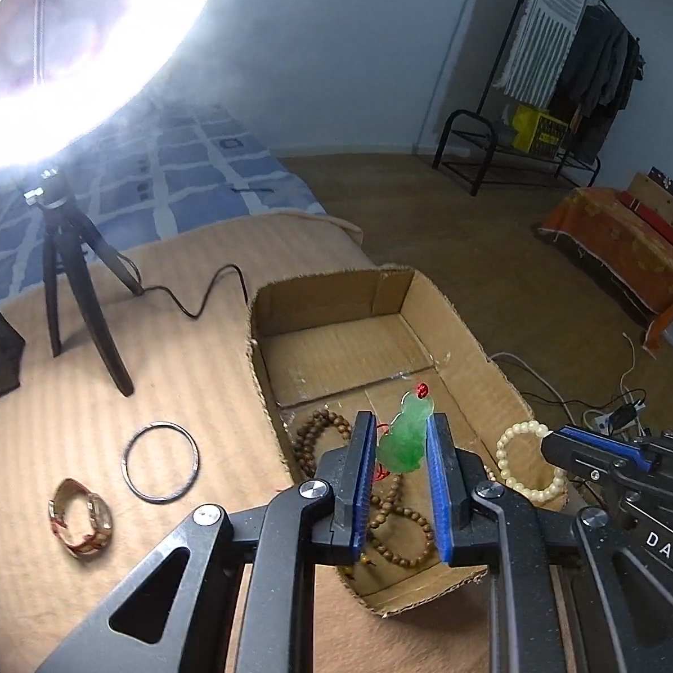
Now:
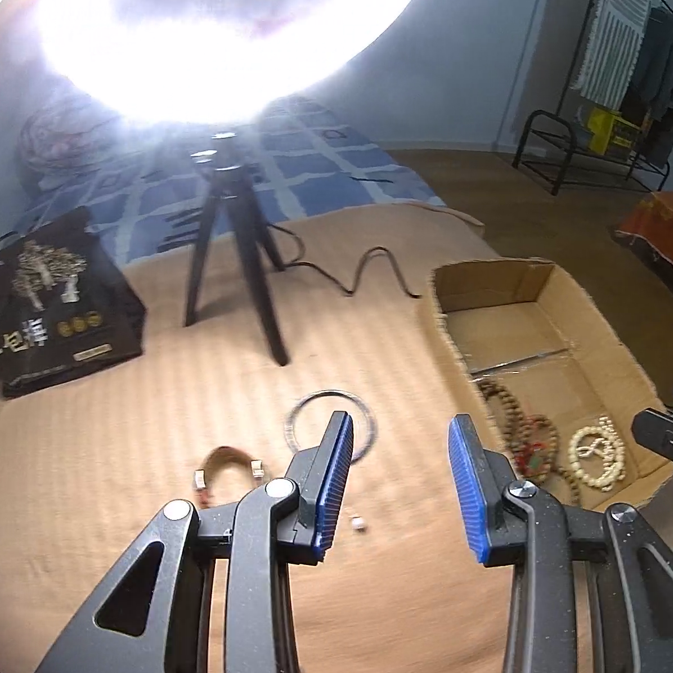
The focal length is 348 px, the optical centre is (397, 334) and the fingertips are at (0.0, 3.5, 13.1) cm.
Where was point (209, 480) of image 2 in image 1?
[62, 510]
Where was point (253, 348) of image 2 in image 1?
[103, 378]
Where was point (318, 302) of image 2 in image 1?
[164, 327]
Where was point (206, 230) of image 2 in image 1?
[50, 266]
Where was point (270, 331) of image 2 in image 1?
[112, 362]
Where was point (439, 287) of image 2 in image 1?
[265, 308]
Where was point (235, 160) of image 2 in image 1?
[59, 196]
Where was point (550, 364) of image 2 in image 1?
[406, 386]
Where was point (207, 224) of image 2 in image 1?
[49, 259]
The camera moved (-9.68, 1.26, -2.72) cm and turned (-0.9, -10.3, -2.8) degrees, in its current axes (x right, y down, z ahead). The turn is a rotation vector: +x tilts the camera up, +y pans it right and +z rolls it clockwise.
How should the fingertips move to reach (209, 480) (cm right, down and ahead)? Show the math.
In image 1: (62, 510)
Lens distortion: too large to triangulate
Depth ≈ 21.9 cm
Right of the camera ≈ -14.3 cm
Down from the camera ≈ 11.1 cm
Offset = (right, down, depth) − fingertips = (-14.3, 11.1, 21.9) − (0.0, 3.5, 13.1) = (-14.3, 7.6, 8.8) cm
Would the fingertips close on that exact spot? no
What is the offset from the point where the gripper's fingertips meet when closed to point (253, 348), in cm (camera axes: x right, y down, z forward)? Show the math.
In image 1: (103, 378)
Lens distortion: too large to triangulate
Depth ≈ 31.4 cm
Right of the camera ≈ -13.9 cm
Down from the camera ≈ 1.3 cm
Offset = (right, down, depth) − fingertips = (-13.9, 1.3, 31.4) − (0.0, 3.5, 13.1) = (-13.9, -2.2, 18.3) cm
Would the fingertips close on that exact spot? no
